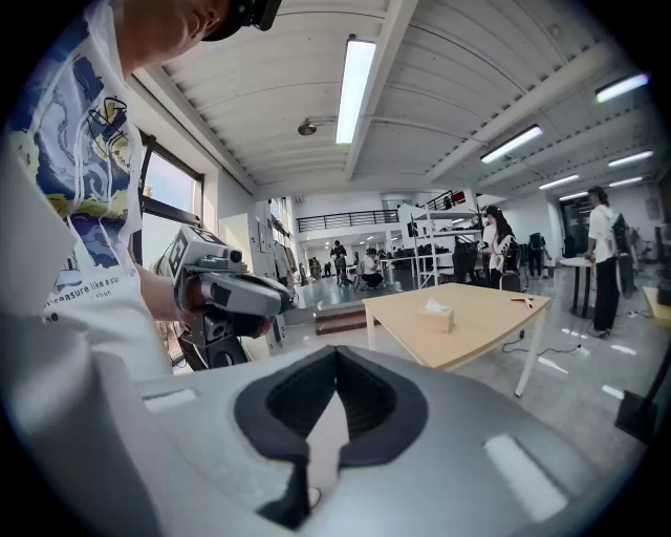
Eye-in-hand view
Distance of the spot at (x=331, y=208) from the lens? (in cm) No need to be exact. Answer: It's about 540 cm away.
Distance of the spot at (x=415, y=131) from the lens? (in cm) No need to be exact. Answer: It's about 176 cm away.
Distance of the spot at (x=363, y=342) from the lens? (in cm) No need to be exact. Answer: It's about 204 cm away.
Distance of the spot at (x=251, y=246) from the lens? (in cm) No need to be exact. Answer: It's about 170 cm away.
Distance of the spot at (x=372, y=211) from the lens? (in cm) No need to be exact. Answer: It's about 540 cm away.
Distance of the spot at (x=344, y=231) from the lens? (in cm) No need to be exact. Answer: It's about 536 cm away.
